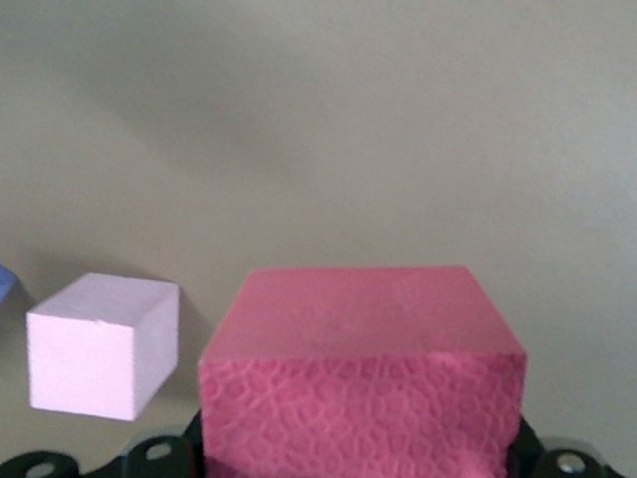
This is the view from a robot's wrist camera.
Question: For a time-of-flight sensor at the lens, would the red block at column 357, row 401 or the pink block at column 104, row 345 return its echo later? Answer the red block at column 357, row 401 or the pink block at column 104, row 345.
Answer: the pink block

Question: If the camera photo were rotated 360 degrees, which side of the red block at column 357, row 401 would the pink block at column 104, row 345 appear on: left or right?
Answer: left

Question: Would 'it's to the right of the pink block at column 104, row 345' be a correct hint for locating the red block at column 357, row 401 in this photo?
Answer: yes

